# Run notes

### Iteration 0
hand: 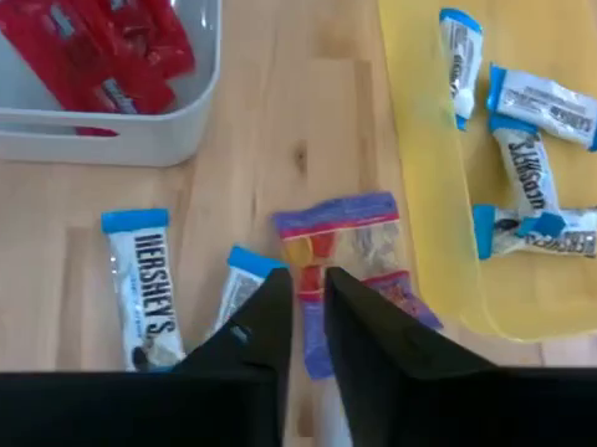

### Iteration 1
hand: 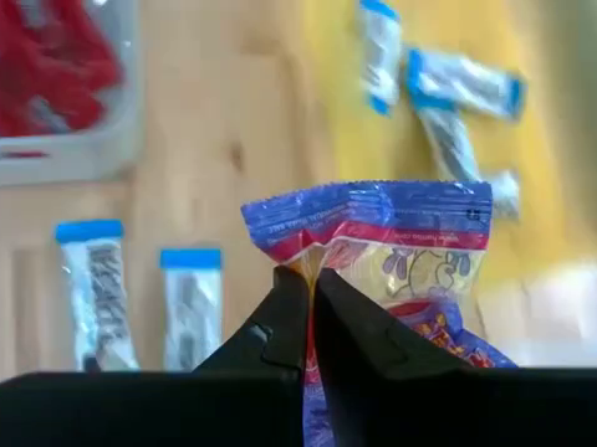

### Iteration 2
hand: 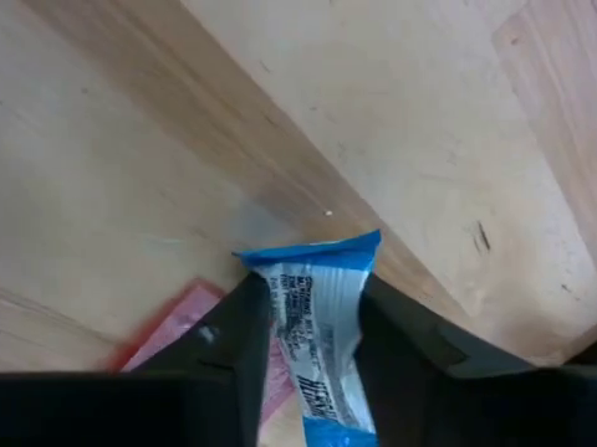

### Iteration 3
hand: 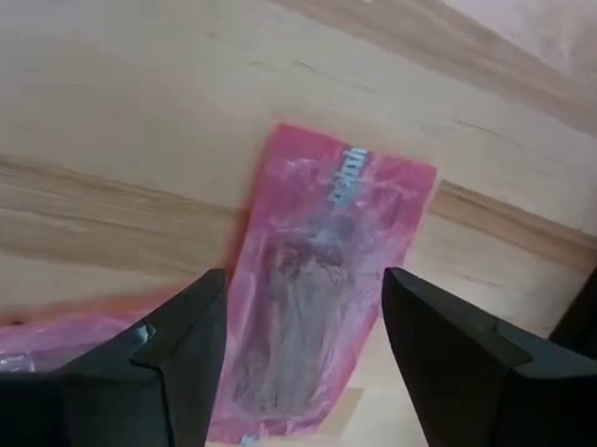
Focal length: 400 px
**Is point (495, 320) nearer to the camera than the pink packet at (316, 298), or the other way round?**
Point (495, 320).

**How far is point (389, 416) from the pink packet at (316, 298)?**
81 millimeters.

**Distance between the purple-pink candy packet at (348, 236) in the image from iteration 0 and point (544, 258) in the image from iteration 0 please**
128 millimeters.

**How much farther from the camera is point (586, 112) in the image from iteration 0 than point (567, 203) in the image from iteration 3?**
114 millimeters.

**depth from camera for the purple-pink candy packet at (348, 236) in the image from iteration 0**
237 millimeters.

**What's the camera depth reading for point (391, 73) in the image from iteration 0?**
257 millimeters.

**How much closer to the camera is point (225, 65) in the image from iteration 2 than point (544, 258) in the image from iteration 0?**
182 millimeters.

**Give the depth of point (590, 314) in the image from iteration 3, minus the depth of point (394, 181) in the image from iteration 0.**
-71 millimeters.

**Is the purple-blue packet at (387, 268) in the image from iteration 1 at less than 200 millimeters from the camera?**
Yes.

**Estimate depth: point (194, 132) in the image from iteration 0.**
184 millimeters.

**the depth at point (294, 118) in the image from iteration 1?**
257 millimeters.

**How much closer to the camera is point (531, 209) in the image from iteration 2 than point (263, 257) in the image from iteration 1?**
116 millimeters.

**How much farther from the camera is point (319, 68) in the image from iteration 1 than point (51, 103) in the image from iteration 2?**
194 millimeters.

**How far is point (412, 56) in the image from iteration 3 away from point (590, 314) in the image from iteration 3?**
142 millimeters.

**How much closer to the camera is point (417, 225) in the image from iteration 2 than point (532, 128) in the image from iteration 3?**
25 millimeters.

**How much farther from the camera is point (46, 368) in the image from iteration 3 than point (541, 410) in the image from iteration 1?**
79 millimeters.

